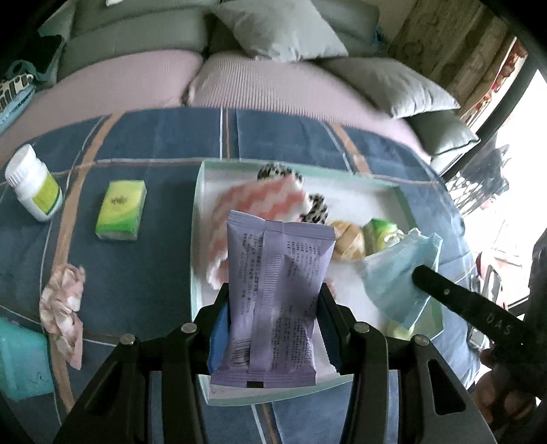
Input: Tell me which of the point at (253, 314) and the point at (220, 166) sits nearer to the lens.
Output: point at (253, 314)
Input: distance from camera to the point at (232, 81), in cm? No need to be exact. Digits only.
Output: 39
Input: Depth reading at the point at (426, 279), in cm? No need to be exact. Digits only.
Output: 13
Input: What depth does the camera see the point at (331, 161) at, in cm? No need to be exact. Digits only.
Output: 31
